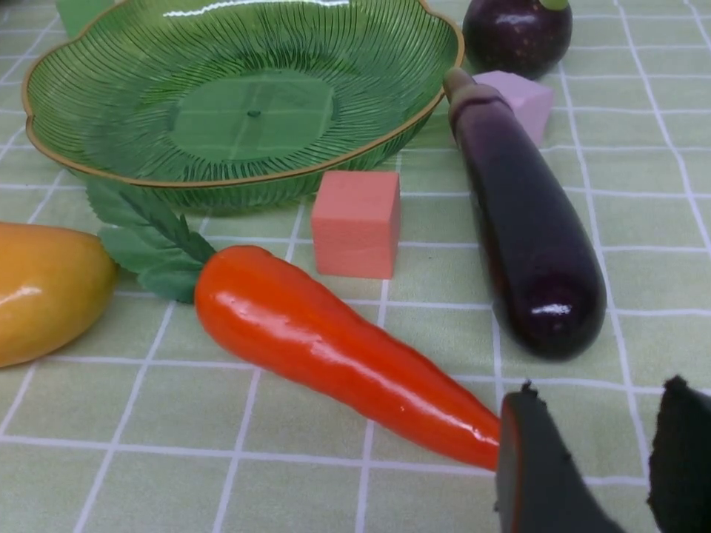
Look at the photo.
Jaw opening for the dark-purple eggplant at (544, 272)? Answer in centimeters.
3.8 centimeters.

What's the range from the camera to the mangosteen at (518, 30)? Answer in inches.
15.1 inches.

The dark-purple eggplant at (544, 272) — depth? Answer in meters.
0.247 meters.

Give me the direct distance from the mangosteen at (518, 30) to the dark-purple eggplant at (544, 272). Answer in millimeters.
196 millimeters.

